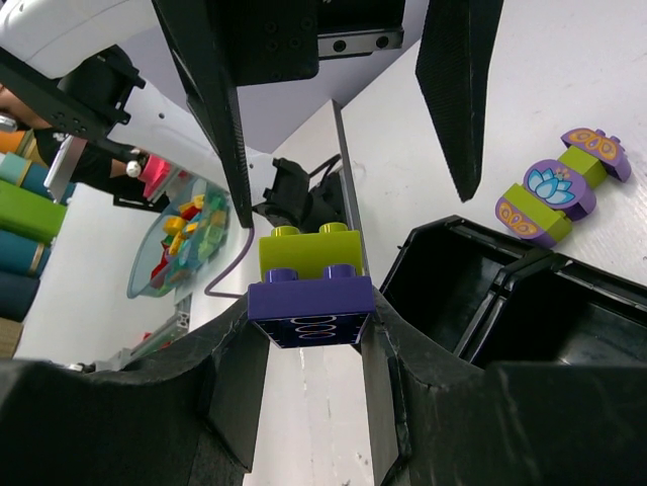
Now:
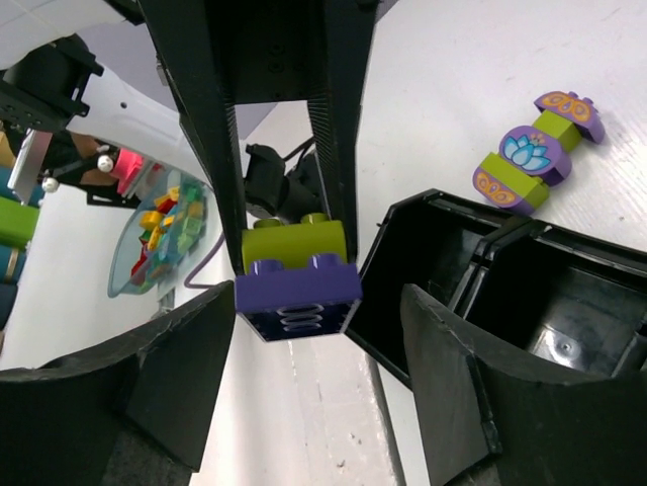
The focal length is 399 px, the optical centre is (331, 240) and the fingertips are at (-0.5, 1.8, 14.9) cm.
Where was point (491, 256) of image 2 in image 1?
[510, 287]
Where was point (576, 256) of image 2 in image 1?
[597, 293]
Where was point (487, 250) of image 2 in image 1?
[507, 280]
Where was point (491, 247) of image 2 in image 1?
[511, 277]
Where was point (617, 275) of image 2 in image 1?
[638, 315]
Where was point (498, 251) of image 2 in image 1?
[518, 282]
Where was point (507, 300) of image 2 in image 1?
[524, 331]
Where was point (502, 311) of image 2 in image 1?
[519, 342]
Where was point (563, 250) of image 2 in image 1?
[583, 286]
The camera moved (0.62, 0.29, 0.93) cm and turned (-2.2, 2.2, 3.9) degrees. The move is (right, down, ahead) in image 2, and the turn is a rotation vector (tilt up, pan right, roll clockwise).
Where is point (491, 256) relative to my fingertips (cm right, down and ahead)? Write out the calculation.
Match in image 1: (510, 287)
Lens distortion: small
Without the rotation = (510, 287) rotated by (2.2, -2.2, -3.9) degrees = (494, 259)
Disparity in x = 494 - 491 = 3 px, too small to triangulate
Depth by eye: about 31.5 cm
Right of the camera = (x - centre x) * depth / focal length = (491 - 331) * 31.5 / 399 = 12.6 cm
Down from the camera = (y - centre y) * depth / focal length = (256 - 240) * 31.5 / 399 = 1.3 cm
Offset = (right, down, depth) - fingertips = (12.6, 1.3, 31.5) - (-0.5, 1.8, 14.9) = (13.1, -0.5, 16.6) cm
Is that point where the fingertips would close? no
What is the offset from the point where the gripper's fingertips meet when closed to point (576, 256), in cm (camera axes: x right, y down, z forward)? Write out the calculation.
Match in image 1: (597, 293)
Lens distortion: small
Without the rotation = (597, 293) rotated by (2.2, -2.2, -3.9) degrees = (577, 259)
Disparity in y = 259 - 256 = 3 px, too small to triangulate
Depth by eye: about 30.7 cm
Right of the camera: about 19.1 cm
Down from the camera: about 1.2 cm
Offset = (right, down, depth) - fingertips = (19.1, 1.2, 30.7) - (-0.5, 1.8, 14.9) = (19.6, -0.6, 15.8) cm
Is that point where the fingertips would close? no
